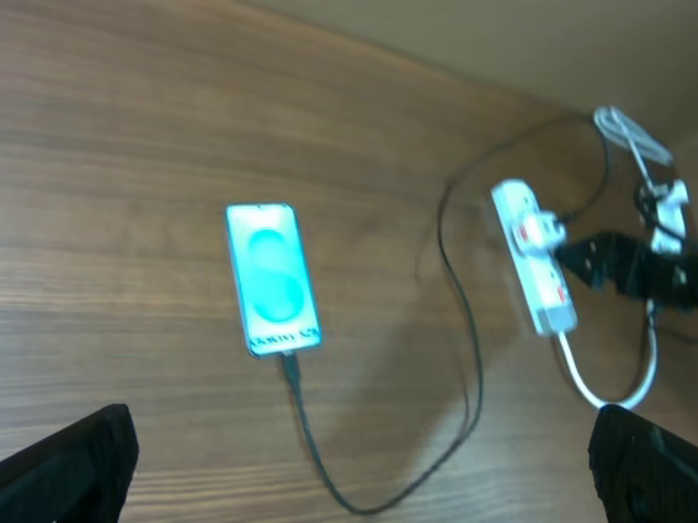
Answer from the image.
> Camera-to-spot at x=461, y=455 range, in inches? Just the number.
18.6
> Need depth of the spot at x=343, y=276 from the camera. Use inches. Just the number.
19.3
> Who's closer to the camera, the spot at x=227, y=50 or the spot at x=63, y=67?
spot at x=63, y=67
